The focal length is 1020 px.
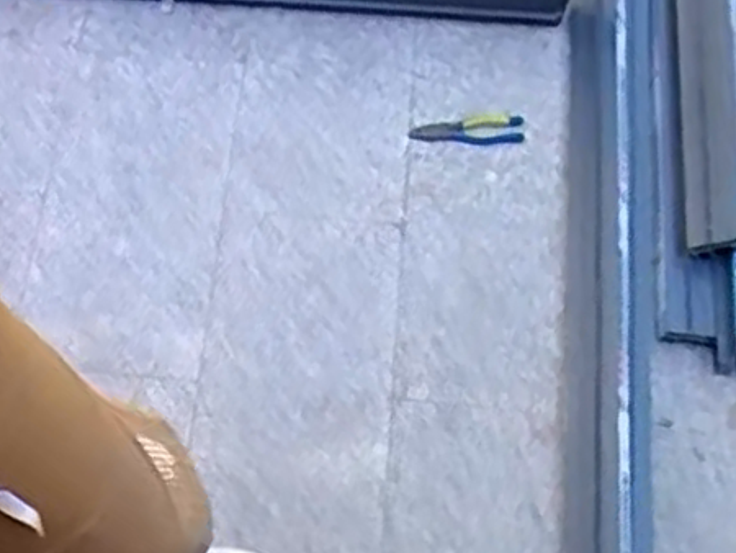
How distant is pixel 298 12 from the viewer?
178.7 centimetres

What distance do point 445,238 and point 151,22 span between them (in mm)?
670

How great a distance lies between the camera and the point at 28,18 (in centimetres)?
184.3

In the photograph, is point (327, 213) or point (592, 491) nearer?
point (592, 491)

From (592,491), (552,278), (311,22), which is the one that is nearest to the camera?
(592,491)

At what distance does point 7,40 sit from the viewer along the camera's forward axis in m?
1.827

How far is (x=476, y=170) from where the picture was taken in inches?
67.19

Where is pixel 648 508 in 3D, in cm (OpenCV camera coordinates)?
(38.8, 32.1, 144.3)

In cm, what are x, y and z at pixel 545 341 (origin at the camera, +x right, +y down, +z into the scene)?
(27.2, 9.9, 159.2)

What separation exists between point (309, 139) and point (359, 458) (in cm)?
55.5

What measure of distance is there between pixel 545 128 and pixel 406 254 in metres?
0.329

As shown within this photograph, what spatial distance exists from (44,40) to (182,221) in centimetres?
47.6

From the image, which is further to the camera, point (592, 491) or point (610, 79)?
point (610, 79)

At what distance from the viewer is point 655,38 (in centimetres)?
187.0

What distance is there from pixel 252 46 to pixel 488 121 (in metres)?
0.435

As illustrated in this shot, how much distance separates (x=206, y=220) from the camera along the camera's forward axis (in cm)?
166.1

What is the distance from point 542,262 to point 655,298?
0.180 meters

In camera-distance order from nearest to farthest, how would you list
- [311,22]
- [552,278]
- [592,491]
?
[592,491] → [552,278] → [311,22]

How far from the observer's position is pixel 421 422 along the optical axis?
1.514 m

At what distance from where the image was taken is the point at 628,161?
1.686 metres

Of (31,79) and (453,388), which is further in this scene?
(31,79)

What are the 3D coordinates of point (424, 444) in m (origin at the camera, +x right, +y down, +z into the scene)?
(0.082, 0.245, 1.504)

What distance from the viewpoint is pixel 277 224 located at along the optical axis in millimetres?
1654
